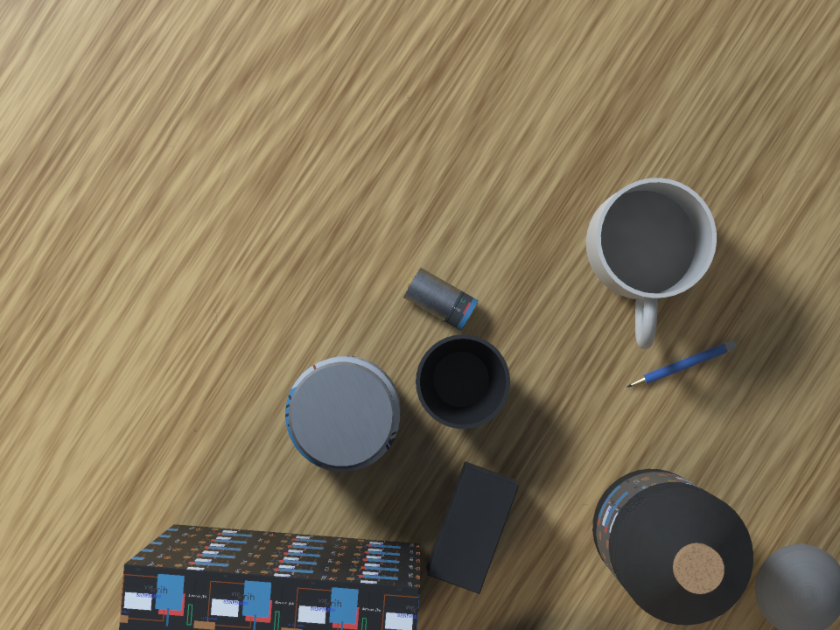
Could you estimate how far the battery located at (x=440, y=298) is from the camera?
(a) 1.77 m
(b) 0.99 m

a

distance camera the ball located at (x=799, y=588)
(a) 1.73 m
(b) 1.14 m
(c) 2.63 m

a

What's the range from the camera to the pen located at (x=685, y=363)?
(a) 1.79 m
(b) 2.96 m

a

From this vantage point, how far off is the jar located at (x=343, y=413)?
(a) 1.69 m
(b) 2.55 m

a

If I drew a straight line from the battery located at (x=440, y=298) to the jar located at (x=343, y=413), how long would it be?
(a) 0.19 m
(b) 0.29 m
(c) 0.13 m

c

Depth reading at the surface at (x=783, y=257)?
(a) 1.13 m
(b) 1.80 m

b

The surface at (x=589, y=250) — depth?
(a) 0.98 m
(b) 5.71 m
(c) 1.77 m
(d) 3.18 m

c

